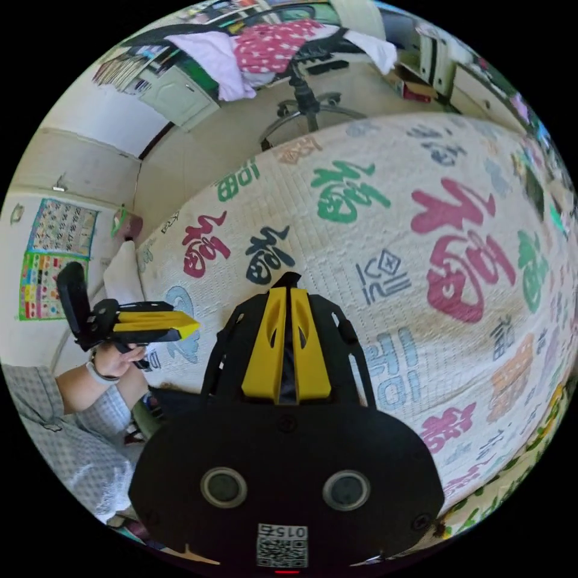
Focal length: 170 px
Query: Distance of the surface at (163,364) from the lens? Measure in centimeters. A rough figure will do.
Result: ~48 cm
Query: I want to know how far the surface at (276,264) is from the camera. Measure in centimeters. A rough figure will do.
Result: ~34 cm
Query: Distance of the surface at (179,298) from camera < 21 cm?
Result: No
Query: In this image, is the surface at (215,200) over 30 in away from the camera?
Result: No
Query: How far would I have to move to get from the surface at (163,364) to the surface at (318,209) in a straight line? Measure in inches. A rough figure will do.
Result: ~27 in
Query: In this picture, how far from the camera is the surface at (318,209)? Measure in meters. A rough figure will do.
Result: ~0.31 m
